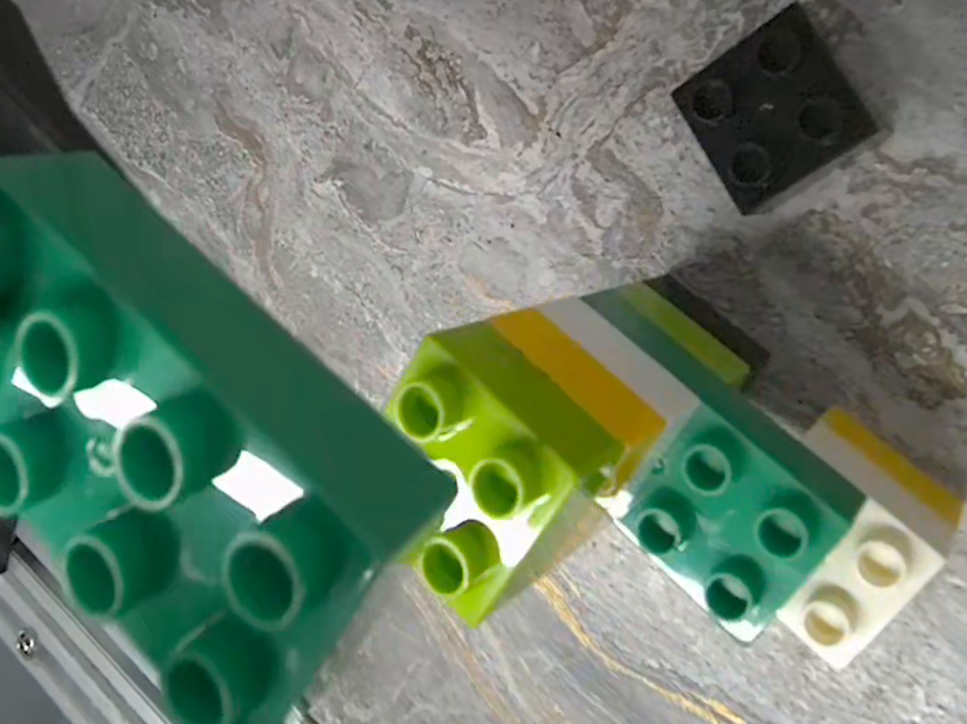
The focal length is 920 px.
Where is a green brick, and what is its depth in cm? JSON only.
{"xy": [744, 509], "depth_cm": 17.5}
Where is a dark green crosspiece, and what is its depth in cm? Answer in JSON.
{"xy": [214, 492], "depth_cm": 9.4}
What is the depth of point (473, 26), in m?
0.27
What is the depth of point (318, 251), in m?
0.30
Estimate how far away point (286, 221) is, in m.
0.31
